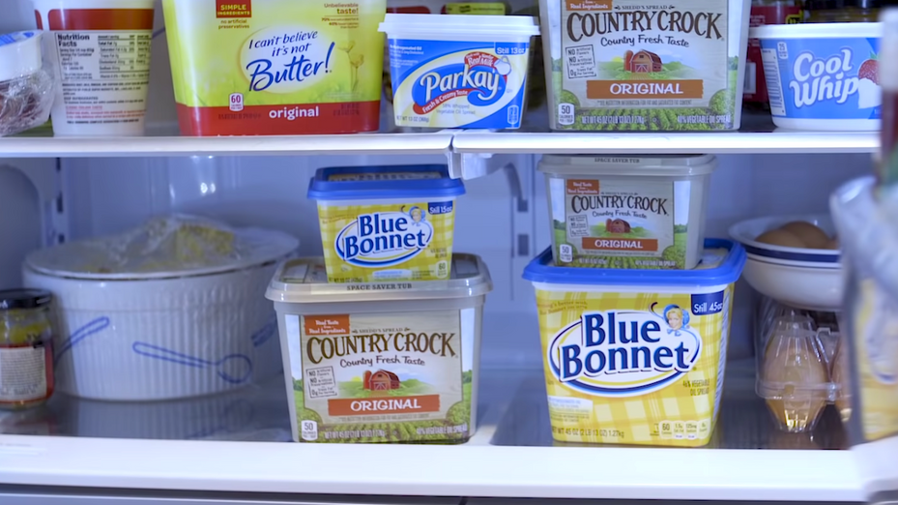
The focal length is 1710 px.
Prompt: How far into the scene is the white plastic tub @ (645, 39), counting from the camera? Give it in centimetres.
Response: 127.6 cm.

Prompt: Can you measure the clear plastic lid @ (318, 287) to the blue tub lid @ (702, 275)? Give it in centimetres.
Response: 29.6 cm.

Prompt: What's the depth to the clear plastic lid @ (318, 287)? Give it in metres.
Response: 1.321 m.

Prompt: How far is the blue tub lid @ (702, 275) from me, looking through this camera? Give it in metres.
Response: 1.287 m.

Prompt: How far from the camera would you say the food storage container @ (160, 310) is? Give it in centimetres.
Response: 141.2 cm.

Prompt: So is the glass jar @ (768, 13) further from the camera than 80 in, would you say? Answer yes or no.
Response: No.

